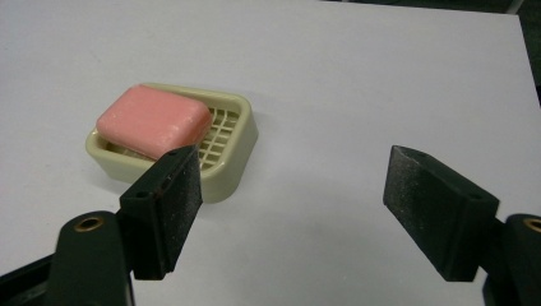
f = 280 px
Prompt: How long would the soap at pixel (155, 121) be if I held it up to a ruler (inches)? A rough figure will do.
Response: At its longest, the soap at pixel (155, 121) measures roughly 3 in.

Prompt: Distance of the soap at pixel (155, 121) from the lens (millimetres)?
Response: The soap at pixel (155, 121) appears at a camera distance of 203 mm.

